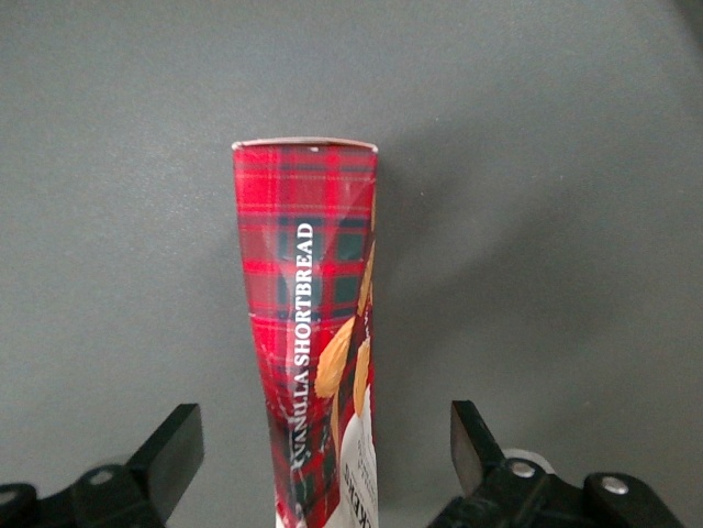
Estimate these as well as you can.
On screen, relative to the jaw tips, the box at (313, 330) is higher.
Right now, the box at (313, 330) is 0.056 m from the gripper tips.
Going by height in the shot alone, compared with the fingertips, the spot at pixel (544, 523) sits lower.
